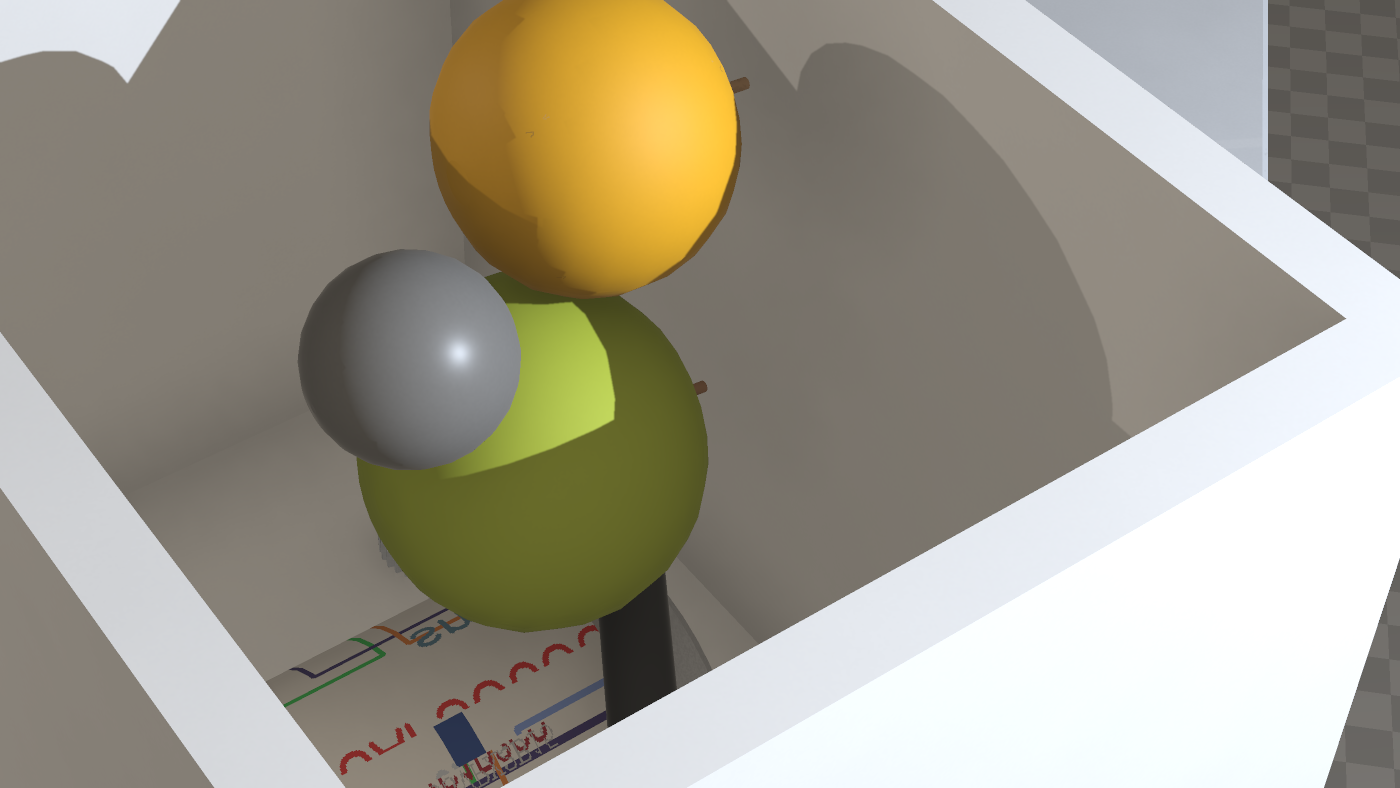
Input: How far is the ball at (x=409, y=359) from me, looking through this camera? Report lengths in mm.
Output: About 433 millimeters.
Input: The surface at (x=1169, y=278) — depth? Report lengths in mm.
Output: About 424 millimeters.
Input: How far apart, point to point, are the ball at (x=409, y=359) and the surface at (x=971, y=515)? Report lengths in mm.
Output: About 135 millimeters.
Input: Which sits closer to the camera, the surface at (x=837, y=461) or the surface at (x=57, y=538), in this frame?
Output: The surface at (x=57, y=538).
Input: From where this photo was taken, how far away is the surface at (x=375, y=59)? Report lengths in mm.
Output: About 614 millimeters.
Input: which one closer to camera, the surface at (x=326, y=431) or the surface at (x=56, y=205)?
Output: The surface at (x=326, y=431).
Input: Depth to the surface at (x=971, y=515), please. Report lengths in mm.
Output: About 511 millimeters.
